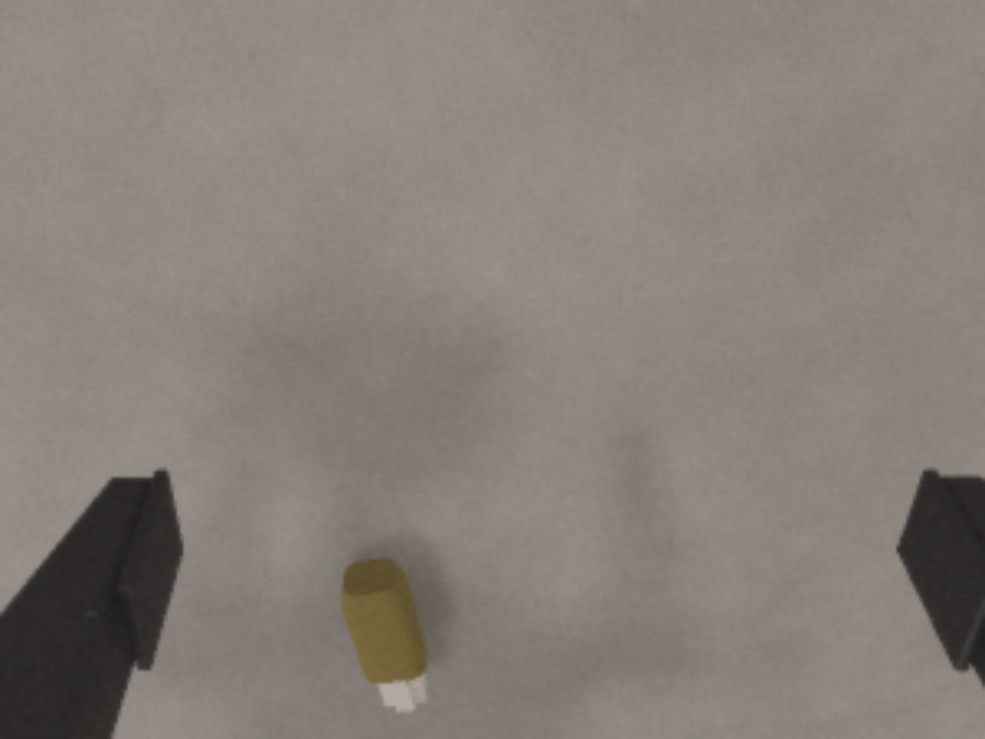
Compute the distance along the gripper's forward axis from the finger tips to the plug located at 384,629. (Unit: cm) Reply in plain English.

Moving straight along its axis, the tool tip reaches the level of the plug located at 384,629 after 10 cm.

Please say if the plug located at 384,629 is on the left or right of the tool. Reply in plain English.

Relative to my fingers, the plug located at 384,629 is on my left.

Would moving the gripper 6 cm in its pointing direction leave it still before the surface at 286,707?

Yes.

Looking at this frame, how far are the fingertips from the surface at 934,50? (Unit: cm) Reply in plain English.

The Euclidean distance from the gripper fingertips to the surface at 934,50 is 14 cm.

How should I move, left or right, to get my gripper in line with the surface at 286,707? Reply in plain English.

Aligning the TCP with the surface at 286,707 requires a shift to the left.

